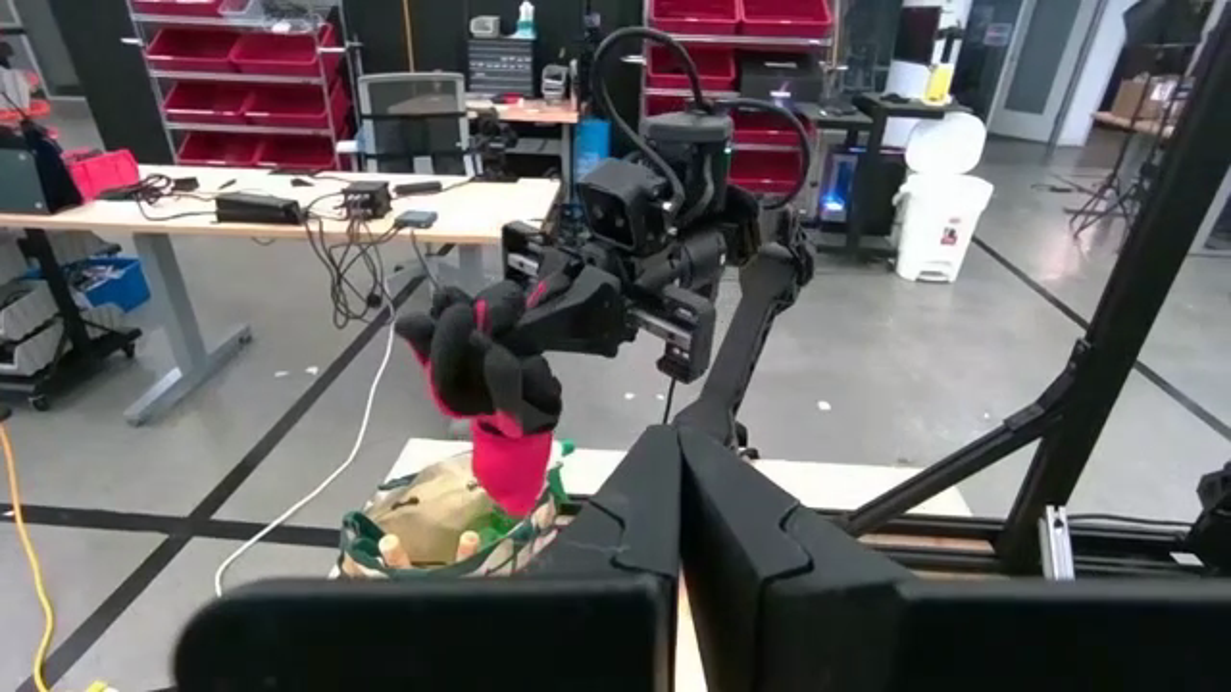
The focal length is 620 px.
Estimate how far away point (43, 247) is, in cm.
227.6
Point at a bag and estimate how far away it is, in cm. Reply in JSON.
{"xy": [433, 506], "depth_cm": 58.2}
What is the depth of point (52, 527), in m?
1.836
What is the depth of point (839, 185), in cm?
390.5
